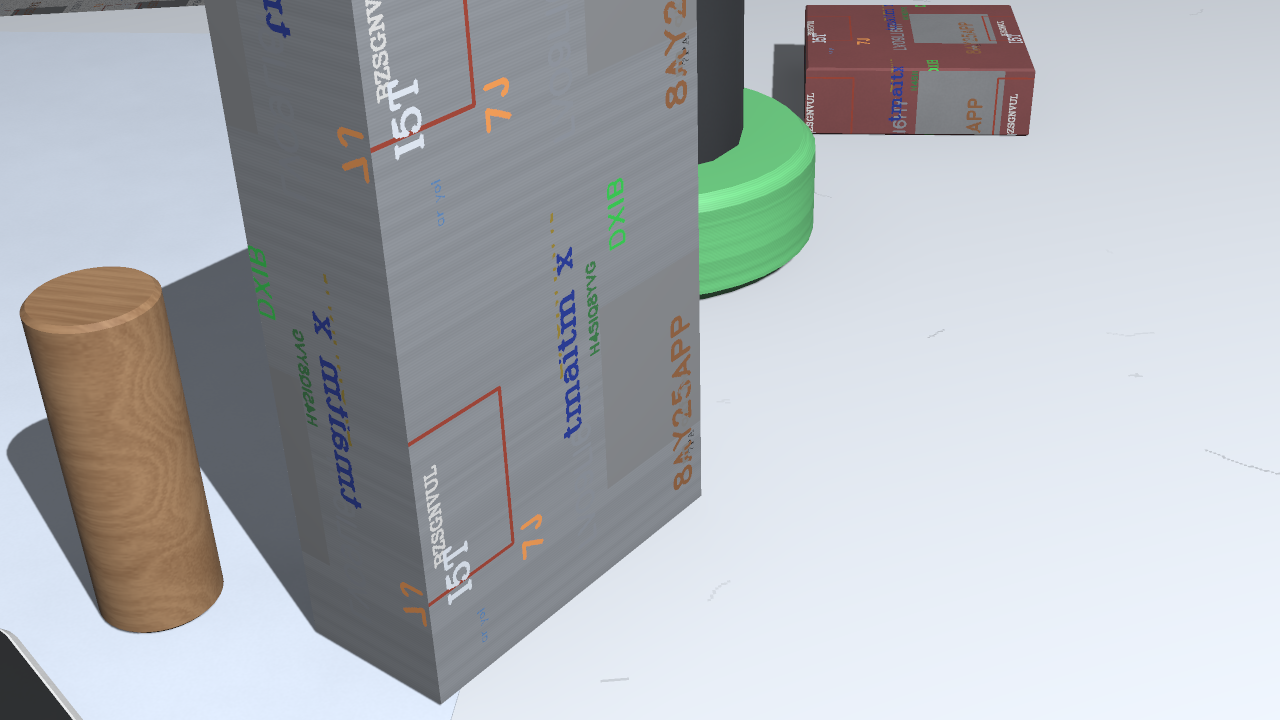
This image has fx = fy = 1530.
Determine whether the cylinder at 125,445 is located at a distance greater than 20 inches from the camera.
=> No
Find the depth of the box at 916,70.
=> 21.9 inches
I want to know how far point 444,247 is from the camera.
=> 10.8 inches
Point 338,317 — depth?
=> 11.0 inches
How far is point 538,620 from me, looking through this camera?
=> 13.2 inches
